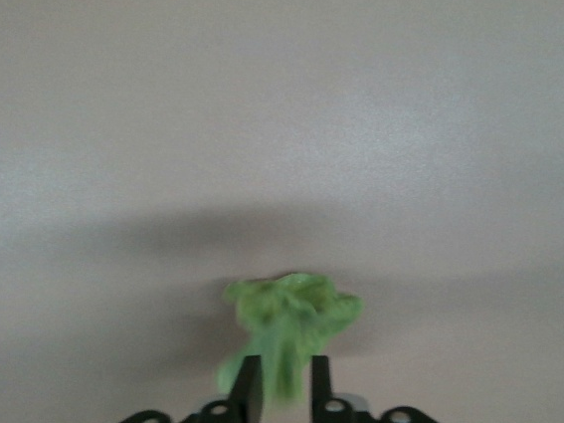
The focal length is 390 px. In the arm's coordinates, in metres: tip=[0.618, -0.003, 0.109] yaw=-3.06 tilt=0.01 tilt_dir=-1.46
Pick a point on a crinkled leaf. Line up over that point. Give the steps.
Crinkled leaf: pixel (294, 306)
Spot straight below the gripper: (289, 348)
Gap right in the picture ≈ 0.003 m
Gap up in the picture ≈ 0.019 m
Picture right, in the arm's axes = (cos(yaw), sin(yaw)) = (cos(-3.06), sin(-3.06)) = (-0.997, -0.082)
Picture up, in the arm's axes = (-sin(yaw), cos(yaw)) = (0.082, -0.997)
Move = gap right × picture right + gap up × picture up = 0.003 × (-0.997, -0.082) + 0.019 × (0.082, -0.997) = (-0.001, -0.019) m
Goal = tip + move = (0.618, -0.003) + (-0.001, -0.019) = (0.617, -0.022) m
Distance to move = √((-0.001)² + (-0.019)²) = 0.019 m
Lined up to begin with (within 0.02 m)? 0.019 < 0.02, so yes
